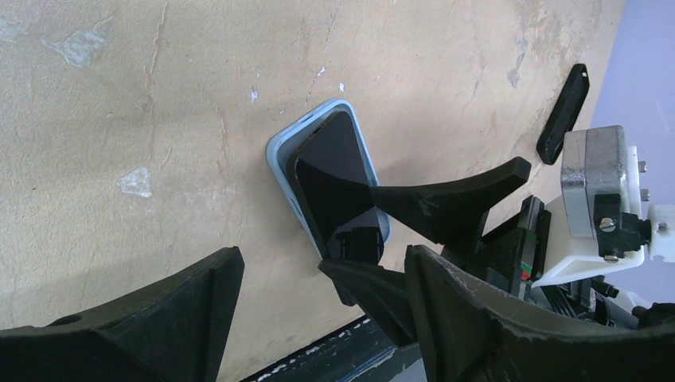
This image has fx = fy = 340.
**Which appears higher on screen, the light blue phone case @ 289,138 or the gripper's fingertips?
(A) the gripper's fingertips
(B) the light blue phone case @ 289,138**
B

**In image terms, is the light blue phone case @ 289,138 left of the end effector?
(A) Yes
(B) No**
A

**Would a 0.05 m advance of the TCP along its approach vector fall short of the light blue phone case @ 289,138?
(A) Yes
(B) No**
A

